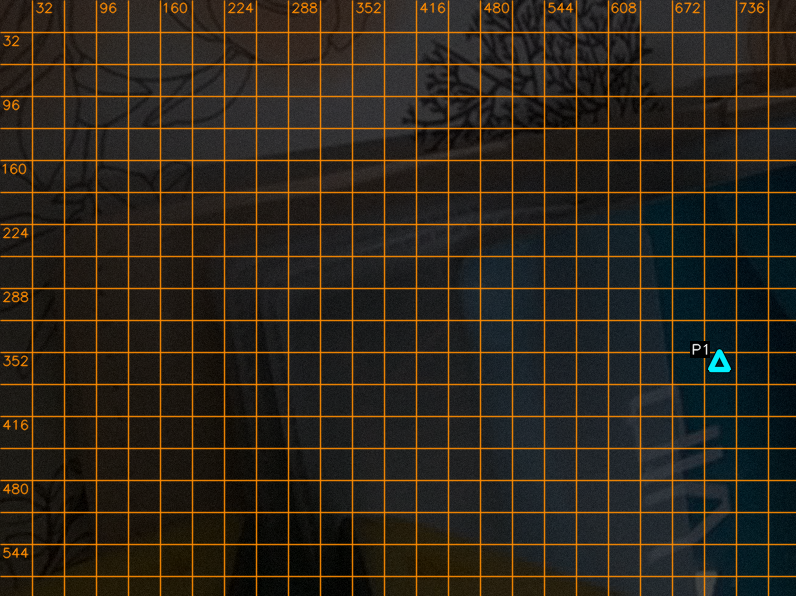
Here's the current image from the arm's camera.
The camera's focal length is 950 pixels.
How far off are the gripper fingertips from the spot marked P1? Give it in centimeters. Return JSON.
{"estimate_cm": 5.8}
